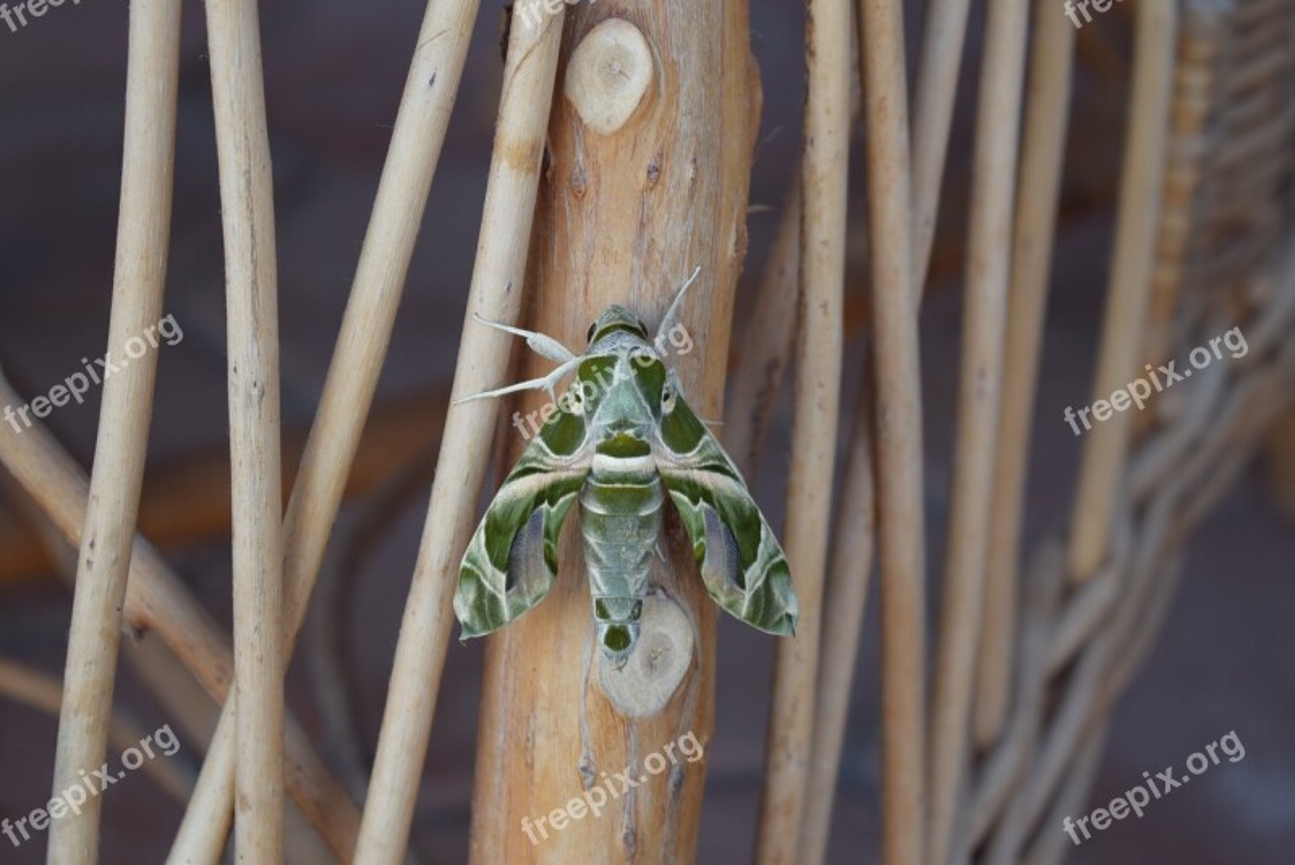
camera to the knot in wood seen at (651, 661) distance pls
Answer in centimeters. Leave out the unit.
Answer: 35.8
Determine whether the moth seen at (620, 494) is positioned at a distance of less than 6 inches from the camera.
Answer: no
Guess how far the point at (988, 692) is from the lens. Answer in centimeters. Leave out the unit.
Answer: 48.9
